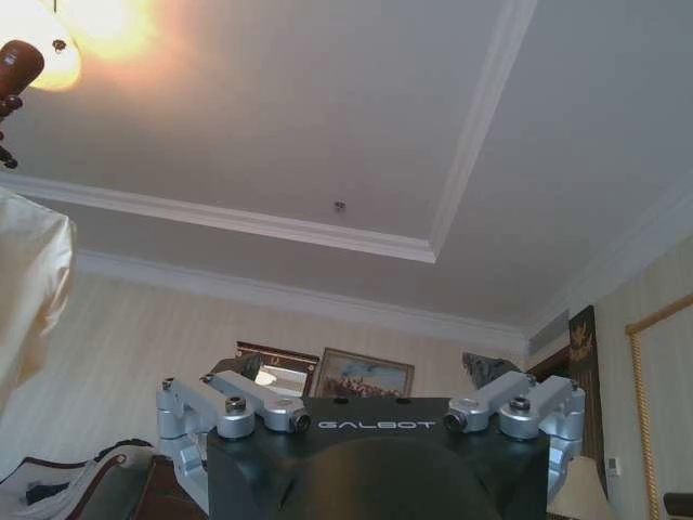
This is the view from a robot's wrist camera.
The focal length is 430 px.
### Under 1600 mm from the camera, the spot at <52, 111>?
no

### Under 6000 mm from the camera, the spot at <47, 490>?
yes

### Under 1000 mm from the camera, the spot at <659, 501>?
no

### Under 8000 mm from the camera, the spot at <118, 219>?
yes

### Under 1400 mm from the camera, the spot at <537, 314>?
no

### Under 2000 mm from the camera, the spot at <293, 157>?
no

